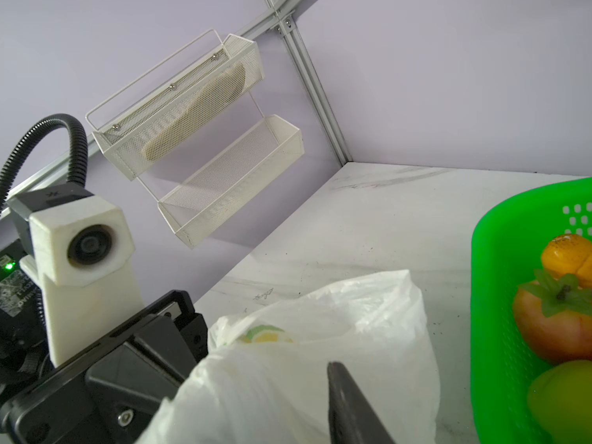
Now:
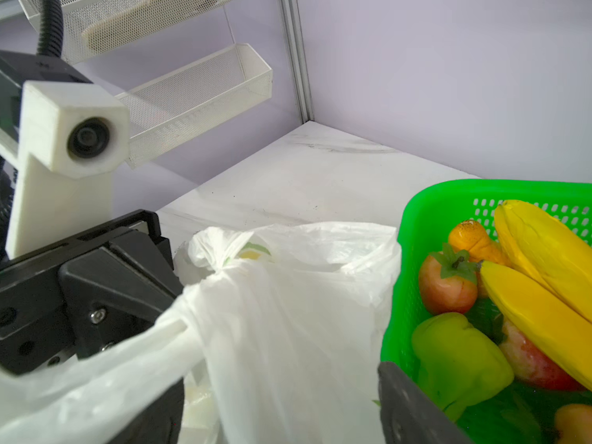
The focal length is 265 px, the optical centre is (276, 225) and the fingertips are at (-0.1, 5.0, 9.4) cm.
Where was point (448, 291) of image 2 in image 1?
[560, 332]
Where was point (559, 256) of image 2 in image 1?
out of view
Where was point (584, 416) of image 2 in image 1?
out of view
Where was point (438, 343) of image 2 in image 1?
[570, 408]
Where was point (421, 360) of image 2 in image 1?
[551, 434]
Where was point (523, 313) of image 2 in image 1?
out of view
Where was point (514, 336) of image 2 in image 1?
out of view
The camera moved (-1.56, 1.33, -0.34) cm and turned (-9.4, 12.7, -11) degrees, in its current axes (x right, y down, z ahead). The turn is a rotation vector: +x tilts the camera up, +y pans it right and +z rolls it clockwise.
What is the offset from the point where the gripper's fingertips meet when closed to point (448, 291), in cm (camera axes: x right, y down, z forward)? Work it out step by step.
Match in image 1: (560, 332)
Lens distortion: small, but non-square pixels can throw off triangulation
Estimated depth ≈ 24.8 cm
Right of the camera ≈ 16.1 cm
Down from the camera ≈ 5.7 cm
From the fingertips = (right, down, depth) - fingertips = (16.1, 5.7, 24.8) - (-0.1, 5.0, 9.4) = (16.2, 0.7, 15.4) cm
Would closing now pinch that exact spot? no
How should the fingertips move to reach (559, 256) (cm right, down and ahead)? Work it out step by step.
Match in image 1: out of view, so can't triangulate
Estimated depth ≈ 20.5 cm
Right of the camera ≈ 22.0 cm
Down from the camera ≈ 2.2 cm
From the fingertips = (right, down, depth) - fingertips = (22.0, 2.2, 20.5) - (-0.1, 5.0, 9.4) = (22.1, -2.8, 11.1) cm
Would closing now pinch that exact spot? no
